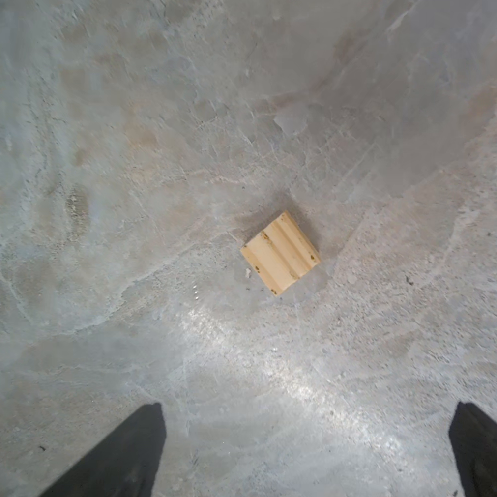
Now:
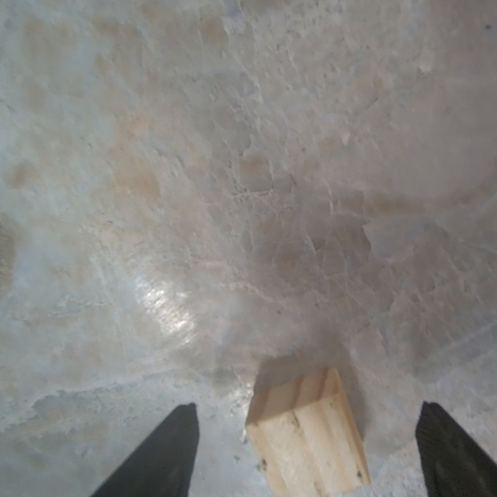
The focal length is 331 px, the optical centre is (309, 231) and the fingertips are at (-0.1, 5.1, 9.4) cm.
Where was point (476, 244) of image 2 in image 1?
[340, 106]
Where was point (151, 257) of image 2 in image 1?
[162, 180]
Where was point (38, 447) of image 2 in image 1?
[131, 322]
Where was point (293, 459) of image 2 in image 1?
[272, 261]
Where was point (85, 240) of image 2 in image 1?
[124, 183]
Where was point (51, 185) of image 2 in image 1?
[97, 157]
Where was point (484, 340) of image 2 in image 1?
[367, 163]
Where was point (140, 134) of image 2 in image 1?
[137, 111]
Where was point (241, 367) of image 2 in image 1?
[232, 229]
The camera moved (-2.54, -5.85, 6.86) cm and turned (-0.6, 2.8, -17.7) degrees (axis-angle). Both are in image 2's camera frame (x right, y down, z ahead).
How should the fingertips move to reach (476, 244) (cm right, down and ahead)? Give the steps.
In image 1: (340, 106)
Lens distortion: small, but non-square pixels can throw off triangulation
Depth ≈ 10.1 cm
Right of the camera = (x - centre x) · depth / focal length = (476 - 309) · 10.1 / 331 = 5.1 cm
Down from the camera = (y - centre y) · depth / focal length = (244 - 231) · 10.1 / 331 = 0.4 cm
From the fingertips = (right, down, depth) - fingertips = (5.1, 0.4, 10.1) - (-0.1, 5.1, 9.4) = (5.2, -4.7, 0.7) cm
Between the fingers? no
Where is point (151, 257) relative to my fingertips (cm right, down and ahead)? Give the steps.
In image 1: (162, 180)
Lens distortion: small
Corrected for the turn = (162, 180) rotated by (0.6, -2.8, 17.7) degrees = (166, 129)
Disparity in y = 129 - 257 = -128 px
Pixels from centre = 129 - 231 = -102 px
Depth = (focal length · move down - pixels from centre · move ahead) / disparity = (331 · (-5.85) - (-102) · 6.86) / (-128) = (-1936.35 - (-699.72)) / (-128) = -1236.63 / (-128) = 9.7 cm
Right of the camera = (x - centre x) · depth / focal length = (151 - 309) · 9.7 / 331 = -4.6 cm
Down from the camera = (y - centre y) · depth / focal length = (257 - 231) · 9.7 / 331 = 0.8 cm
From the fingertips = (right, down, depth) - fingertips = (-4.6, 0.8, 9.7) - (-0.1, 5.1, 9.4) = (-4.5, -4.3, 0.3) cm
Between the fingers? no
